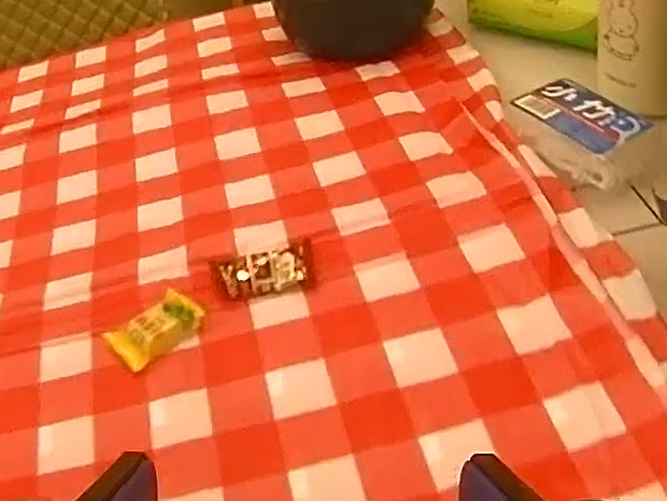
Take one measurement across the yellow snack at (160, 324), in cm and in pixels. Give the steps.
Physical span ≈ 4.8 cm
Edges: (117, 355), (195, 301)
Apparent span = √((195 - 117)² + (355 - 301)²) = 95 px
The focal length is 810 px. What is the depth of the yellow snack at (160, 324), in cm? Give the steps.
Distance = focal length · physical span / apparent span = 810 · 4.8 / 95 = 40.9 cm
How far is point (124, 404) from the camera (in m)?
0.368
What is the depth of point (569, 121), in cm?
43.9
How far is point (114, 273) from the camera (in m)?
0.440
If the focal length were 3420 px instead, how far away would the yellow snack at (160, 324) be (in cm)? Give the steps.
Distance = focal length · physical span / apparent span = 3420 · 4.8 / 95 = 172.8 cm
